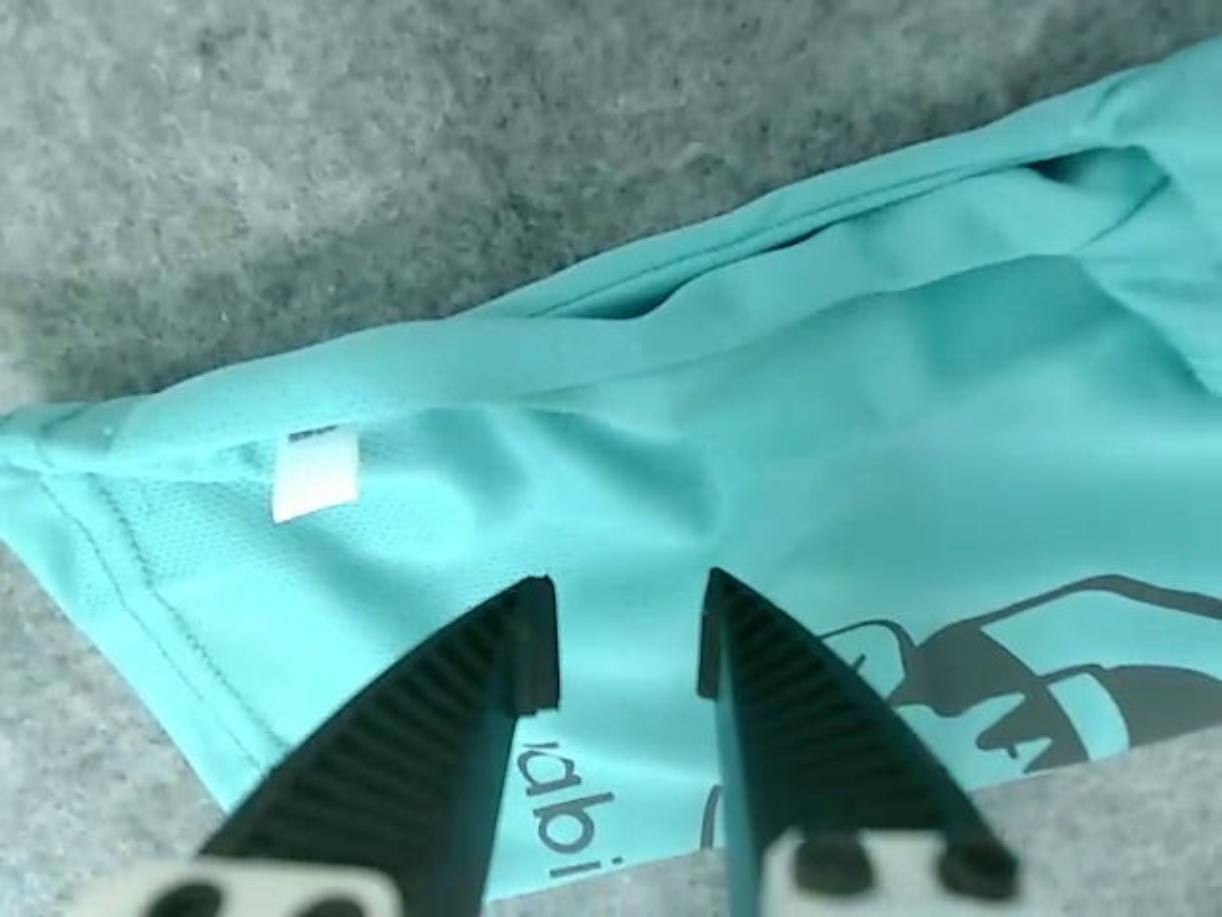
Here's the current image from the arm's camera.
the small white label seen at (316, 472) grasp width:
0.012 m
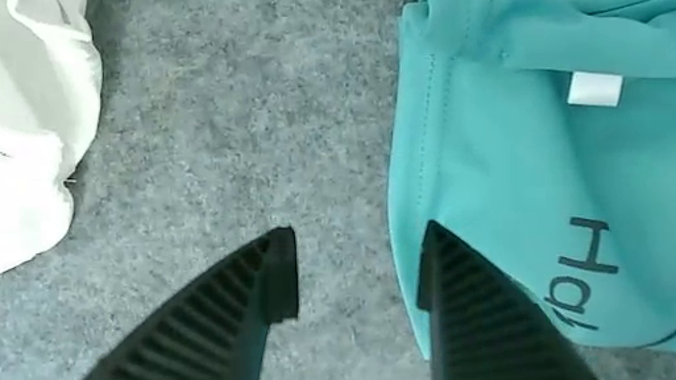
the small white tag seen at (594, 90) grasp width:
0.011 m
